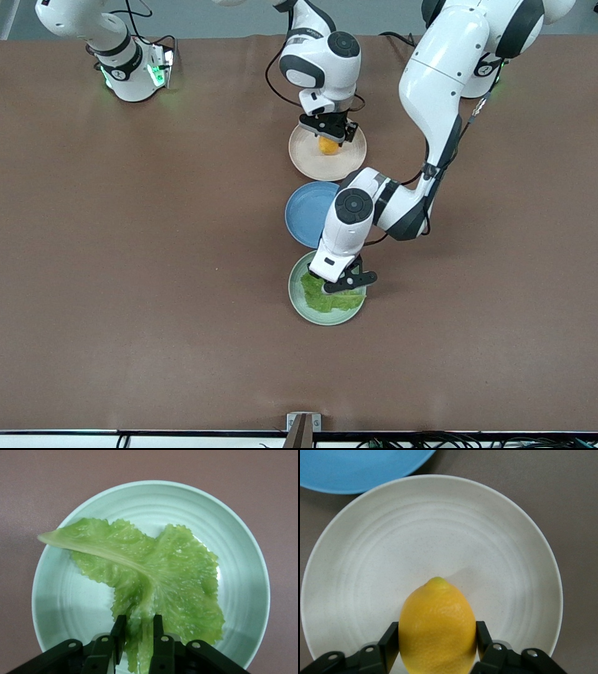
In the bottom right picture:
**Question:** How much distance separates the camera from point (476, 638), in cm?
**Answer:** 14.0 centimetres

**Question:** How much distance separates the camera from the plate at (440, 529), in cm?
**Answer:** 17.1 centimetres

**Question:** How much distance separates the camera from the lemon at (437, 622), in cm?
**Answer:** 12.4 centimetres

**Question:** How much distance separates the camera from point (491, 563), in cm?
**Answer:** 17.5 centimetres

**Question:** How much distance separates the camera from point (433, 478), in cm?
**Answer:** 14.5 centimetres

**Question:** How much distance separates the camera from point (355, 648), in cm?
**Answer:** 16.6 centimetres

